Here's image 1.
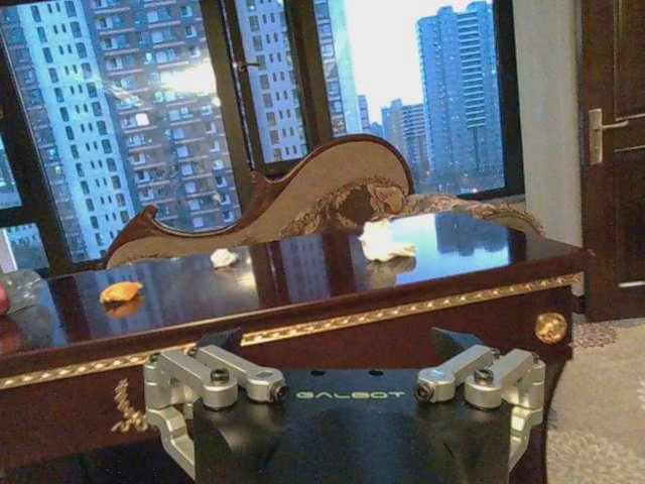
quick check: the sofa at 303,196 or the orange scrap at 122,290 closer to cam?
Closer: the orange scrap
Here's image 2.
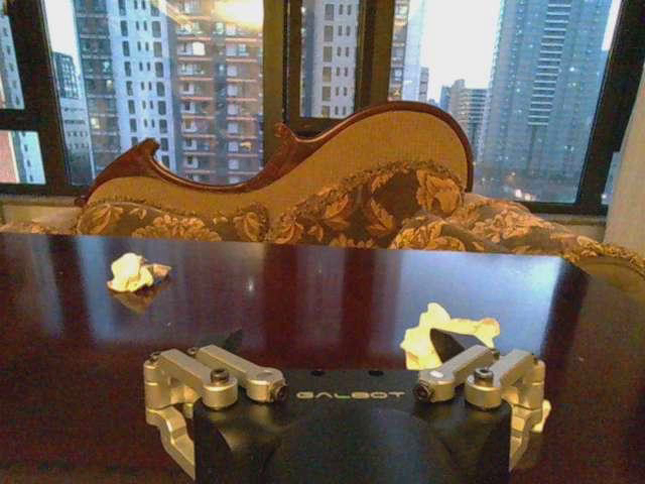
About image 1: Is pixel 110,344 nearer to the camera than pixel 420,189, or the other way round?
Pixel 110,344 is in front.
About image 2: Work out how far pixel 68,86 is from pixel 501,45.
It's about 2.29 m.
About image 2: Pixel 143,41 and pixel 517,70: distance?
Approximately 1.96 m.
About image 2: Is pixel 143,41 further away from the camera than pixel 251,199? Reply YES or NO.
YES.
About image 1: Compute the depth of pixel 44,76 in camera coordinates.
It's roughly 2.26 m from the lens.
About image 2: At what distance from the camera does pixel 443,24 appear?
Depth: 2.00 m.
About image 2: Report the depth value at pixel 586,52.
That's 2.04 m.
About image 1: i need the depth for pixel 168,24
Its depth is about 2.30 m.
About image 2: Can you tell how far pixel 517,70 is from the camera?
Close to 2.06 m.
